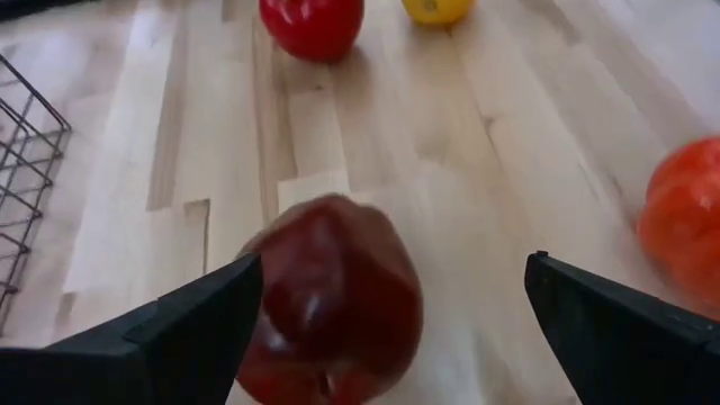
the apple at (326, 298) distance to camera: 11 cm
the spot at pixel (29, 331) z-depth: 20 cm
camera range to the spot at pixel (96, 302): 20 cm
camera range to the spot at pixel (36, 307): 21 cm
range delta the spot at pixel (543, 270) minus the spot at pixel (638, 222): -7 cm
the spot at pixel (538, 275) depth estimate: 10 cm
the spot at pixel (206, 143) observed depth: 25 cm
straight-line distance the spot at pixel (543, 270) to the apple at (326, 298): 6 cm
